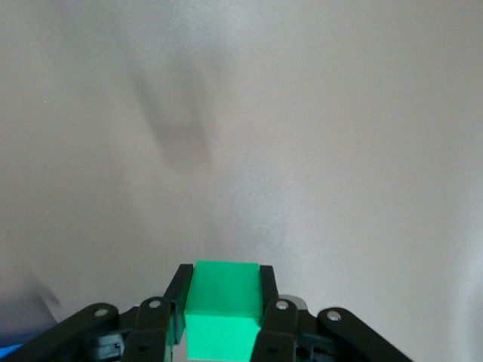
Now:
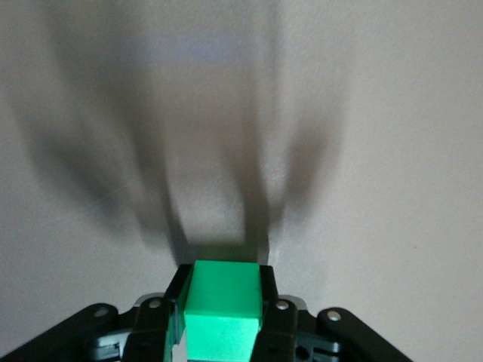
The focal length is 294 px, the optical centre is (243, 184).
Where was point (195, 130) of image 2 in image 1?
hidden
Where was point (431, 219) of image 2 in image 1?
hidden
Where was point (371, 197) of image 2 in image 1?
hidden
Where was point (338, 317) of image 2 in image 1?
on the gripper
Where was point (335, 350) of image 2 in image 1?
on the gripper
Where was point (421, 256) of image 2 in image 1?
hidden
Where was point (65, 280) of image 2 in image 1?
out of view
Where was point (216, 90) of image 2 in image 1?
hidden
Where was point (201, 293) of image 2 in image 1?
moved
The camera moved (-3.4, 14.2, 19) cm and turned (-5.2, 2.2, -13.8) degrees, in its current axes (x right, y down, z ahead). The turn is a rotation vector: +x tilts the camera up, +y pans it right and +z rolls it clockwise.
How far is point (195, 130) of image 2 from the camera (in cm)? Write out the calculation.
Match in image 1: hidden, so can't triangulate
Depth by eye ≈ 13.2 cm
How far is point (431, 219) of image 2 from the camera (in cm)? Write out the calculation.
Match in image 1: hidden, so can't triangulate
Depth by eye ≈ 15.4 cm
